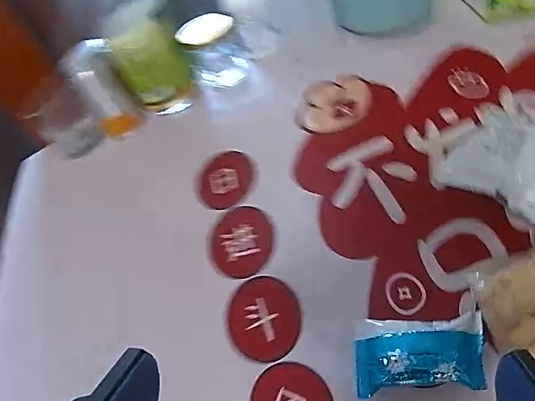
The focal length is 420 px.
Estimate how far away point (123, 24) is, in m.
0.329
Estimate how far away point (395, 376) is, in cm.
22.9
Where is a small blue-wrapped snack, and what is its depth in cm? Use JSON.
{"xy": [417, 359], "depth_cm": 22.9}
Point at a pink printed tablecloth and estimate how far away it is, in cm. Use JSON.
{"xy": [161, 265], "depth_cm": 32.3}
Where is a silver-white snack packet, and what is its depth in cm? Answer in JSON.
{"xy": [513, 169], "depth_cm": 24.6}
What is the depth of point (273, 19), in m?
0.372
